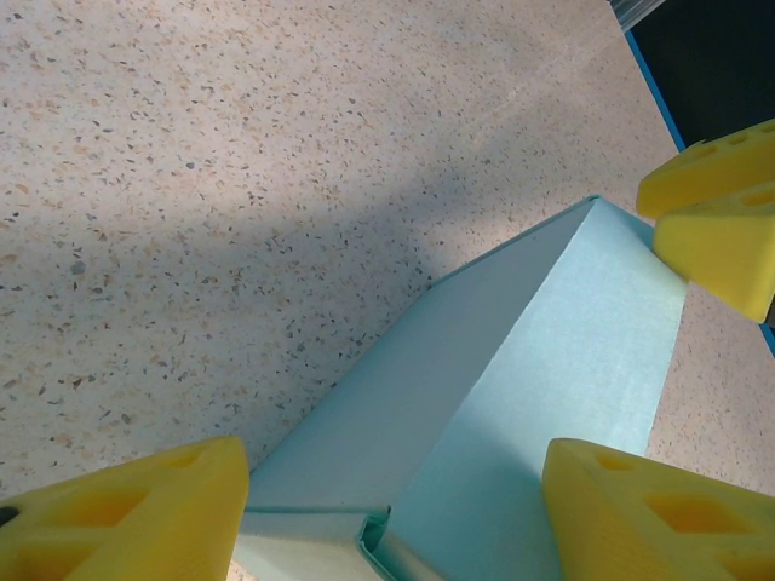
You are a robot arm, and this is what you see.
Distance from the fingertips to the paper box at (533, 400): 3.6 centimeters.
